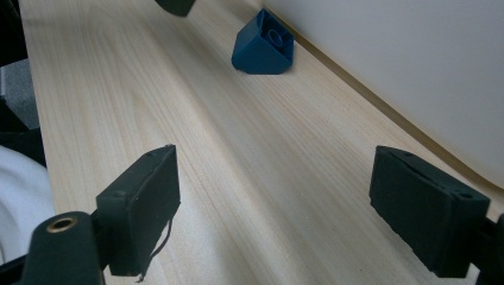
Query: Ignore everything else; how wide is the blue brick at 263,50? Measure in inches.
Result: Roughly 1.7 inches.
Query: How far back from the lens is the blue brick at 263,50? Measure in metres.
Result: Roughly 0.173 metres.
